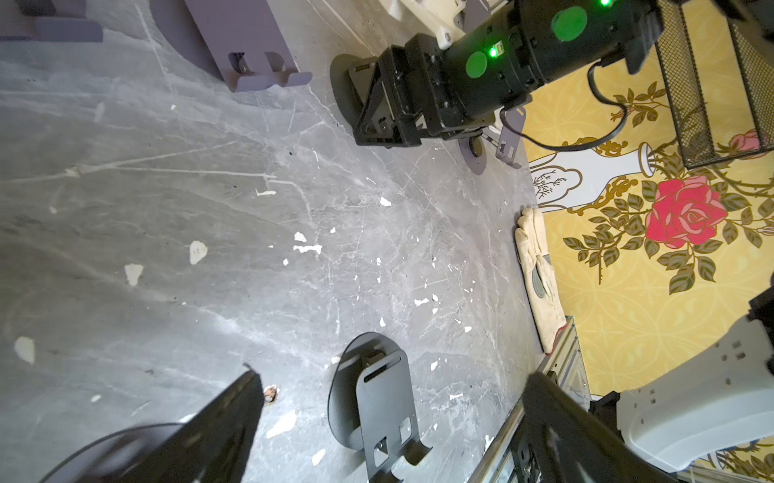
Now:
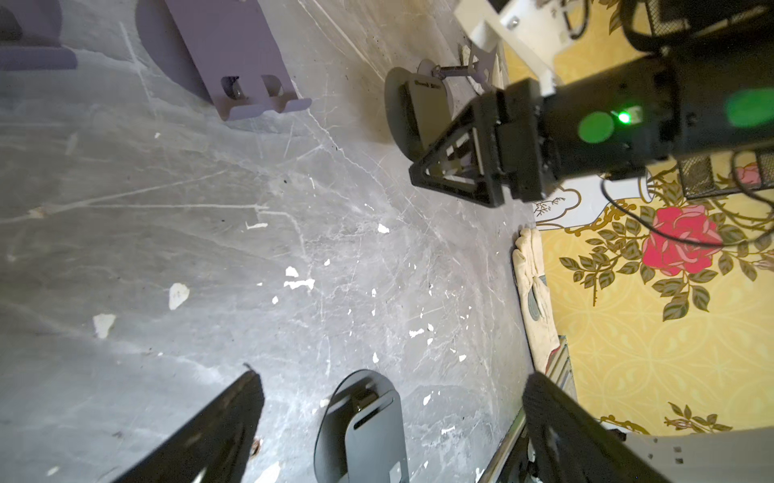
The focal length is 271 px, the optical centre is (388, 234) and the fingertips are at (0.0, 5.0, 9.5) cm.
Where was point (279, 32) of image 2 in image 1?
[280, 16]
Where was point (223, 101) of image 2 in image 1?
[231, 74]
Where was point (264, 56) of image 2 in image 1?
[266, 34]
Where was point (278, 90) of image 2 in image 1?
[281, 67]
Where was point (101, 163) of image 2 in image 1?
[125, 130]
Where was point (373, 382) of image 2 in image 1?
[381, 344]
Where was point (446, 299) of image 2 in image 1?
[449, 272]
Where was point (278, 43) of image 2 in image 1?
[279, 26]
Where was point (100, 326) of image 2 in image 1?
[130, 274]
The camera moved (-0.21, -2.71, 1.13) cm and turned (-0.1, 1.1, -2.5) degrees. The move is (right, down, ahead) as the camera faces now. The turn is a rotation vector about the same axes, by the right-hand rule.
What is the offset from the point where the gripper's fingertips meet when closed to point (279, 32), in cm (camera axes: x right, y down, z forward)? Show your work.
Match in image 1: (280, 16)
Lens distortion: small
Corrected for the turn = (280, 16) rotated by (0.1, -1.1, 2.5) degrees = (284, 9)
Parallax in y = 9 - 32 = -23 px
Pixels from centre = 9 - 234 = -225 px
Depth = (focal length · move down - pixels from centre · move ahead) / parallax = (271 · (-2.71) - (-225) · 1.13) / (-23) = (-734.41 - (-254.25)) / (-23) = -480.16 / (-23) = 20.9 cm
Right of the camera ≈ -8.5 cm
Down from the camera ≈ -14.6 cm
Offset = (right, down, depth) - fingertips = (-8.5, -14.6, 20.9) - (0.0, 5.0, 9.5) = (-8.5, -19.6, 11.4) cm
Is that point where the fingertips would close? no
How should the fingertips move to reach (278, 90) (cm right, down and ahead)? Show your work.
Match in image 1: (281, 67)
Lens distortion: small, but non-square pixels can throw off triangulation
Depth by eye ≈ 19.5 cm
Right of the camera ≈ -8.0 cm
Down from the camera ≈ -9.7 cm
Offset = (right, down, depth) - fingertips = (-8.0, -9.7, 19.5) - (0.0, 5.0, 9.5) = (-8.0, -14.7, 10.0) cm
Is that point where the fingertips would close? no
